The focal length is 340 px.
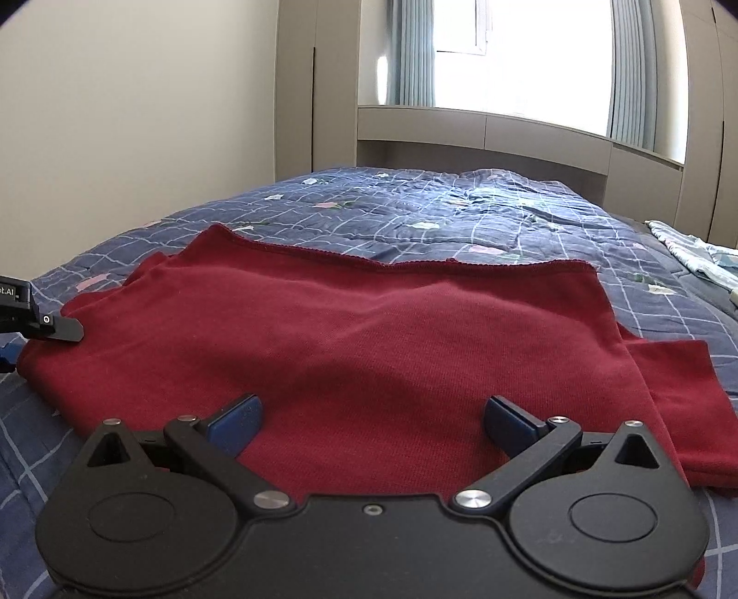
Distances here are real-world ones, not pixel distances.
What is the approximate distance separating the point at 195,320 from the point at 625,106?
246.0 centimetres

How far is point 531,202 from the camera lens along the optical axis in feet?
2.528

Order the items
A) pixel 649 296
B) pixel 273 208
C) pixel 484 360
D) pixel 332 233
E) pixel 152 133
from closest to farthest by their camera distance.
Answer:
1. pixel 484 360
2. pixel 649 296
3. pixel 332 233
4. pixel 273 208
5. pixel 152 133

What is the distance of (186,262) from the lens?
303 mm

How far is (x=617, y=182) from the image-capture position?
1.349m

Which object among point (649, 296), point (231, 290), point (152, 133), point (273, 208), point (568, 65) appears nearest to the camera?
point (231, 290)

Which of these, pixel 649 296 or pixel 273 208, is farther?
pixel 273 208

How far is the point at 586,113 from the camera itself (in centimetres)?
159.9

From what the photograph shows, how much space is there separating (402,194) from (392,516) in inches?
31.72

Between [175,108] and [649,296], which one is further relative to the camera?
[175,108]

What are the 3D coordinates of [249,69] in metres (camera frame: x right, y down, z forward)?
(-0.692, -1.380, 1.454)

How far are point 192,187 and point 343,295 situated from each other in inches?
60.38

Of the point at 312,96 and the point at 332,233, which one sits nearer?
the point at 332,233

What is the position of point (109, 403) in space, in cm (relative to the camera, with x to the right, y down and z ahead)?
(-12.6, 4.0, 12.5)

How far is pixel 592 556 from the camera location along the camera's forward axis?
0.036 metres

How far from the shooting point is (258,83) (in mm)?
1554

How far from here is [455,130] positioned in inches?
61.08

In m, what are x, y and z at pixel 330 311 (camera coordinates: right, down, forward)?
(-0.028, -0.004, 0.220)

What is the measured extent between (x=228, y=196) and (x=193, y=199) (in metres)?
0.250

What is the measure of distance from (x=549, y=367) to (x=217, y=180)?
70.32 inches

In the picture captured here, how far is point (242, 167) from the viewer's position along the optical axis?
1669 millimetres

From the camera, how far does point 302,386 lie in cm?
15.8

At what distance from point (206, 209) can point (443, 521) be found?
2.378 ft
